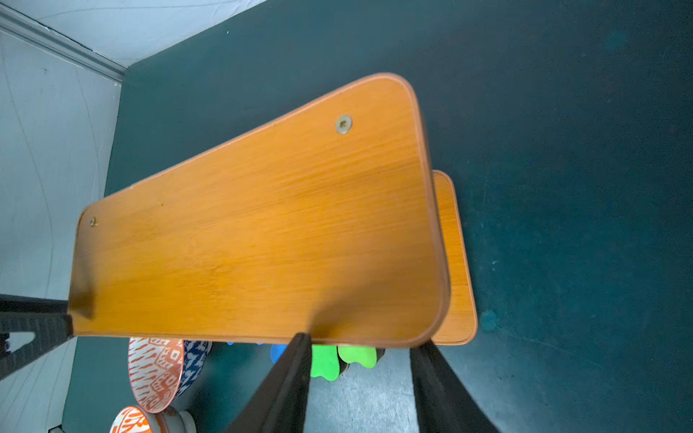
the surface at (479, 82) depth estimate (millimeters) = 220
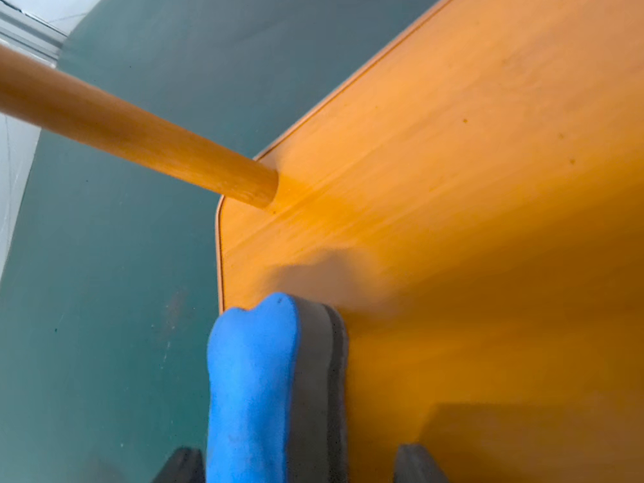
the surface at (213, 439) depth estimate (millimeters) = 118
